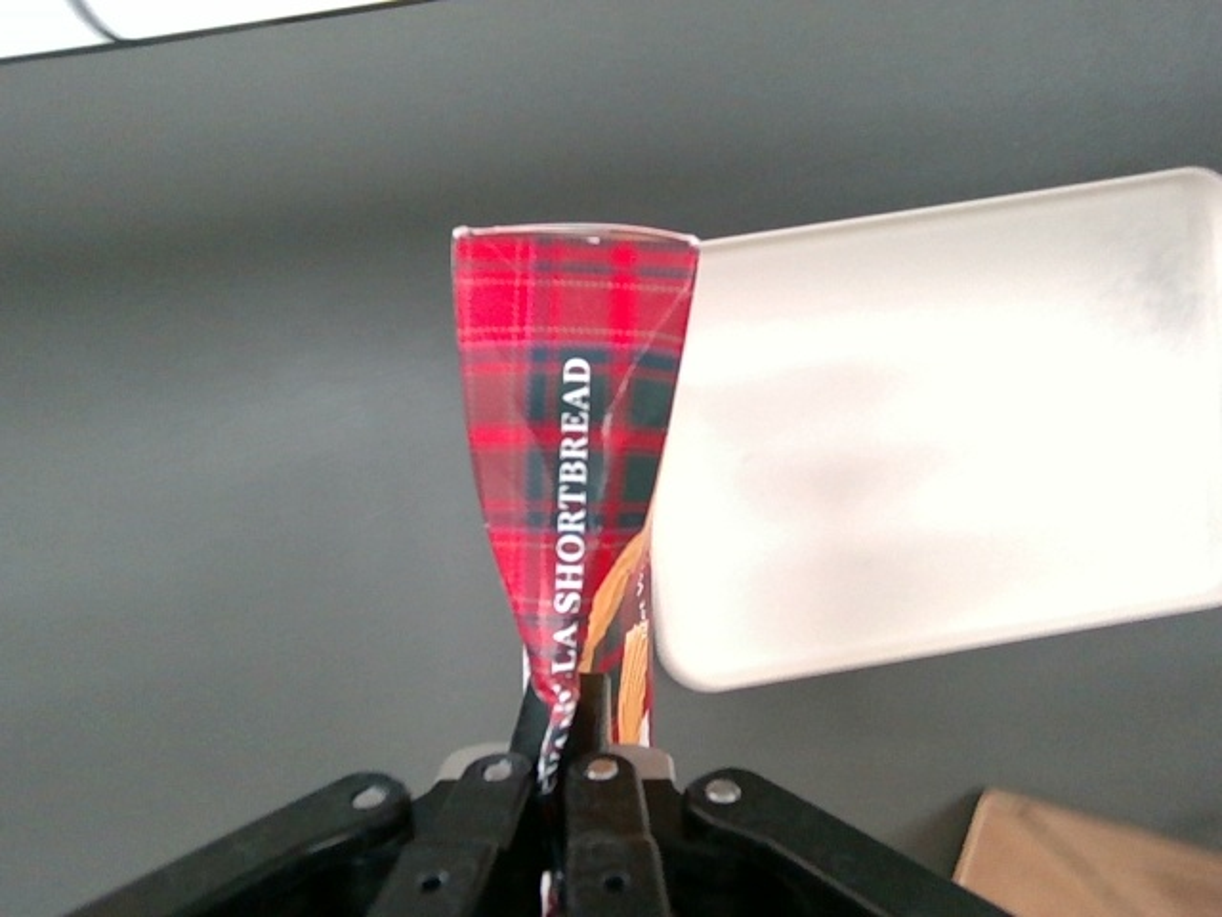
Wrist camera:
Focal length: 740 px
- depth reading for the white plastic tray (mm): 447
